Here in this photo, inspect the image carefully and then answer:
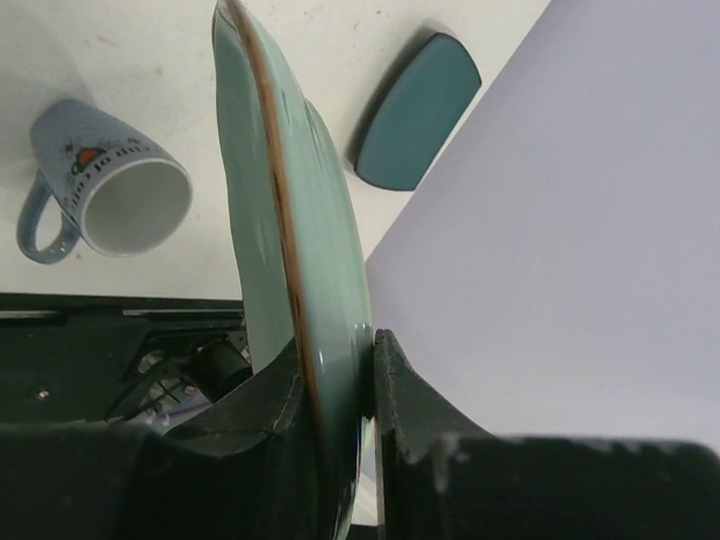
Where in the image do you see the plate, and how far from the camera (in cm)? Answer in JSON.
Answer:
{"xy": [285, 193], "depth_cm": 11.0}

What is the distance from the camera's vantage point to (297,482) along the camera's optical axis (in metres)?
0.086

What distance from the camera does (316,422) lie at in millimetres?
103

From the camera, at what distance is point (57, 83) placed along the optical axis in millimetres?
302

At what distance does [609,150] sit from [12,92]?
27.16 inches

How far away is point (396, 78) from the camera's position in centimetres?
52.3

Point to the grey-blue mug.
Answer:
(105, 185)

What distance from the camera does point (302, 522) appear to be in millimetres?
92

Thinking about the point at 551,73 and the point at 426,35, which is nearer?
the point at 426,35

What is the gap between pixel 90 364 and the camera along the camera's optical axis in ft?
1.550

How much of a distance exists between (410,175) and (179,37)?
383mm

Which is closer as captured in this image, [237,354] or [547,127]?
[237,354]

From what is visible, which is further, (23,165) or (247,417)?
(23,165)

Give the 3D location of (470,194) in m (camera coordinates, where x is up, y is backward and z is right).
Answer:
(0.117, -0.779, 0.172)

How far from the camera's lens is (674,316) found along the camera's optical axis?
656 mm

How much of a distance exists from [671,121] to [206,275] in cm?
63.4

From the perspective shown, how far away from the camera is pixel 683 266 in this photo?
0.654m

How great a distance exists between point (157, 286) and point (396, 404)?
440 mm

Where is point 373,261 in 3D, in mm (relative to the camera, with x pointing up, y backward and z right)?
(13, -841, 22)
